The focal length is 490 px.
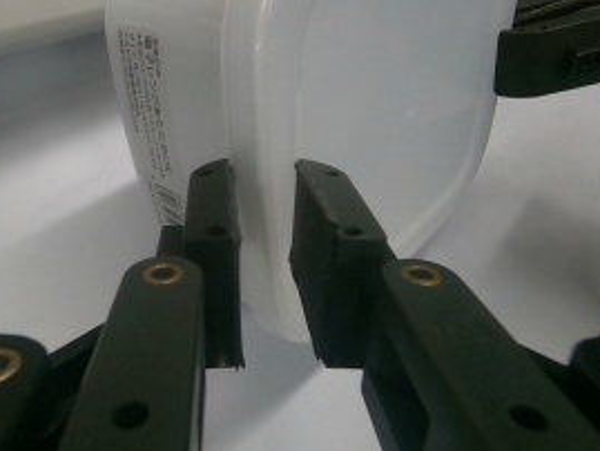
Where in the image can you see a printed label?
(157, 141)

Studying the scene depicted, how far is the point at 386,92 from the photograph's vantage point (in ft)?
0.533

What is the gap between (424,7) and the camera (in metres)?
0.158

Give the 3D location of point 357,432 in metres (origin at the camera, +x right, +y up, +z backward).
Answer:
(0.020, -0.073, -0.177)

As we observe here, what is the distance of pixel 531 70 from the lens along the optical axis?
18.9 cm

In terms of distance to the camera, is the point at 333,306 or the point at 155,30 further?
the point at 155,30

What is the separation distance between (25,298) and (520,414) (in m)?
0.143

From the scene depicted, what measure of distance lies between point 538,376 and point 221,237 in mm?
47

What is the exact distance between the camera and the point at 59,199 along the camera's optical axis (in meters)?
0.167

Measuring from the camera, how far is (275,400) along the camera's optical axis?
168 millimetres

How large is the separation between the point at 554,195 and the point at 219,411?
0.255 meters

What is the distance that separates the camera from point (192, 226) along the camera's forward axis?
0.271 ft

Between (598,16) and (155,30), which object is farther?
(598,16)

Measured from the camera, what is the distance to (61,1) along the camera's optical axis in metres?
0.196

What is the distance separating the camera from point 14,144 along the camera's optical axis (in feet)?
0.556

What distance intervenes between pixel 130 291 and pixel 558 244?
28.2 centimetres

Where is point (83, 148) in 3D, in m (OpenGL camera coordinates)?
(-0.086, 0.031, -0.183)

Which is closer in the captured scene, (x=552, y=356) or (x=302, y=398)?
(x=302, y=398)
